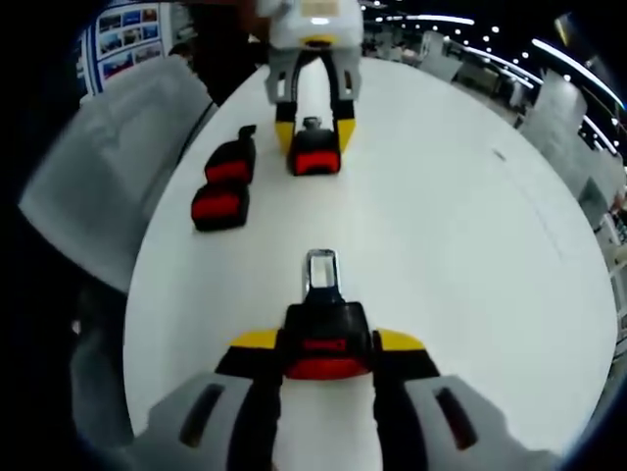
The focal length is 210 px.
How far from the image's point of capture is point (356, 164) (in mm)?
230

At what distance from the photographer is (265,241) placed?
16.8cm

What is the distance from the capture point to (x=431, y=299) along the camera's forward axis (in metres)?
0.14

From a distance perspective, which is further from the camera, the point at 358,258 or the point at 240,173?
the point at 240,173

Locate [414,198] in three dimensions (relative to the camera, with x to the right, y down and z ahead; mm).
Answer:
(100, -45, 201)

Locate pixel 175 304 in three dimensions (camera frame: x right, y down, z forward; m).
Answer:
(-0.117, 0.051, 0.133)

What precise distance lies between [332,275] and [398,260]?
0.06 meters

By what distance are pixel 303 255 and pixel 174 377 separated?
14.4 centimetres

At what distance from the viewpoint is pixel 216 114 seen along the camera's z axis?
346 mm

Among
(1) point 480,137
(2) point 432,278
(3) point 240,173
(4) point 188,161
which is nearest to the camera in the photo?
(2) point 432,278

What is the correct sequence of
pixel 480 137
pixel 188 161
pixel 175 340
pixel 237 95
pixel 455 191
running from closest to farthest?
pixel 175 340
pixel 455 191
pixel 188 161
pixel 480 137
pixel 237 95

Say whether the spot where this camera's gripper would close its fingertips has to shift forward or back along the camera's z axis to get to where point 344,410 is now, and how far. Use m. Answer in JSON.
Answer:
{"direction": "back", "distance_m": 0.027}

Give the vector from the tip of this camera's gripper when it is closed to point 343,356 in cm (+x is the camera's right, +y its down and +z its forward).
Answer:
(0.8, 0.0, -2.7)

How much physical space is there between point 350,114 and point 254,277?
187mm

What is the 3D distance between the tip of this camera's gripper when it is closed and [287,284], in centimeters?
4.7

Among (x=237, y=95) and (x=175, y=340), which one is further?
(x=237, y=95)

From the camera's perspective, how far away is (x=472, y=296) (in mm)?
141

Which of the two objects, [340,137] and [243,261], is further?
[340,137]

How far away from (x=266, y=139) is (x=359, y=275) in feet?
0.74

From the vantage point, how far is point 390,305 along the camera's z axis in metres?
0.14

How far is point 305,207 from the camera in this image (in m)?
0.19

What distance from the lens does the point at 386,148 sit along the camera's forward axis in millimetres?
256

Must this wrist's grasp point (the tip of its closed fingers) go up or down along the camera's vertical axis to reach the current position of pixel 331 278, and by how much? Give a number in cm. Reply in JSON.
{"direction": "up", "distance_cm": 3.5}

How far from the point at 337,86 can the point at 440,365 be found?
0.26 metres

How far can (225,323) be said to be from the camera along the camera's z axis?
12.9cm

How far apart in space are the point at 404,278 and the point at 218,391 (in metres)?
0.14

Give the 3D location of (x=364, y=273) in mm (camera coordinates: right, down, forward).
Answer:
(34, 24, 154)
